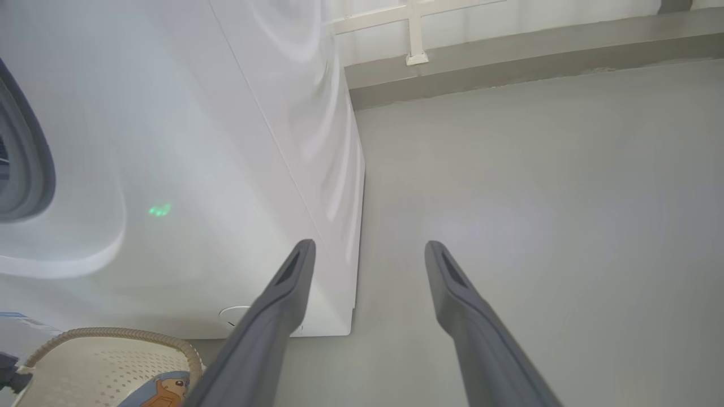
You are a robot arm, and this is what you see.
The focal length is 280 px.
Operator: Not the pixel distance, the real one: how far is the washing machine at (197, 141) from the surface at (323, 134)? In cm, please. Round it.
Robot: About 20 centimetres apart.
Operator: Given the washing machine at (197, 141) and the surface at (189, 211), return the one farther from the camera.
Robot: The surface at (189, 211).
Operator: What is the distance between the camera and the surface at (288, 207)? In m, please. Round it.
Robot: Approximately 0.23 metres.
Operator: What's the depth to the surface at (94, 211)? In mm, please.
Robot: 234 millimetres or so.
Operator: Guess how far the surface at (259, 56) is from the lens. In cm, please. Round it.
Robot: Roughly 20 centimetres.
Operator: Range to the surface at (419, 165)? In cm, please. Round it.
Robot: Somewhere near 63 centimetres.
